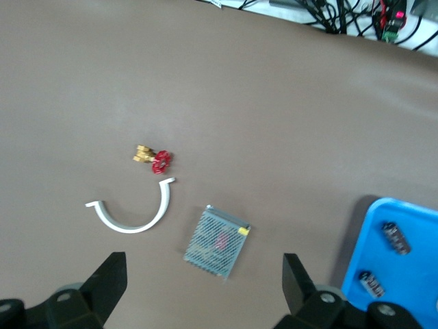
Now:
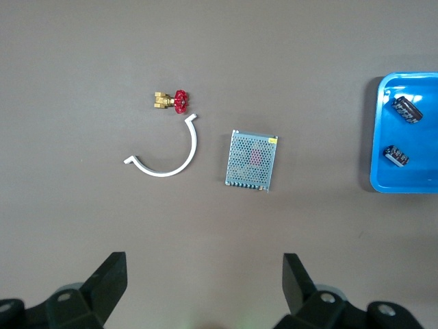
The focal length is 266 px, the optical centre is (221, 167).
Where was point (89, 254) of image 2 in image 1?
[20, 288]
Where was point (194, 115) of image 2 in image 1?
[172, 179]
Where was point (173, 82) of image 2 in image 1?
[161, 139]
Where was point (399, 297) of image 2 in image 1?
out of view
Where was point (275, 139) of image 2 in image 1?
[247, 230]
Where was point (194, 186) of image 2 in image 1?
[151, 249]
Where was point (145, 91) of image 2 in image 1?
[130, 139]
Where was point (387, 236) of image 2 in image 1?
out of view
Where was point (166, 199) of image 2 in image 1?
hidden
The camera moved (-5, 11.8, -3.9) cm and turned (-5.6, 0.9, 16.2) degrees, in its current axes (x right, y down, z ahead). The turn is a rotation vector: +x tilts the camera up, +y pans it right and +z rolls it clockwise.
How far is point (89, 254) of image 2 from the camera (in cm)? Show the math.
Match in image 1: (20, 288)
Lens distortion: small
Without the rotation = (20, 288) rotated by (5.6, -0.9, -16.2) degrees = (60, 308)
Parallax in y = 308 - 254 = 54 px
Pixels from centre = 308 - 167 = 141 px
Depth = (focal length * move down - pixels from centre * move ahead) / parallax = (266 * 11.8 - 141 * (-3.9)) / 54 = (3138.8 - (-549.9)) / 54 = 3688.7 / 54 = 68.3 cm
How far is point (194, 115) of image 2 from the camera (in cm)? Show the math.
Match in image 1: (172, 179)
Lens distortion: small
Without the rotation = (172, 179) rotated by (5.6, -0.9, -16.2) degrees = (169, 167)
Parallax in y = 167 - 115 = 52 px
Pixels from centre = 167 - 167 = 0 px
Depth = (focal length * move down - pixels from centre * move ahead) / parallax = (266 * 11.8 - 0 * (-3.9)) / 52 = (3138.8 - 0) / 52 = 3138.8 / 52 = 60.4 cm
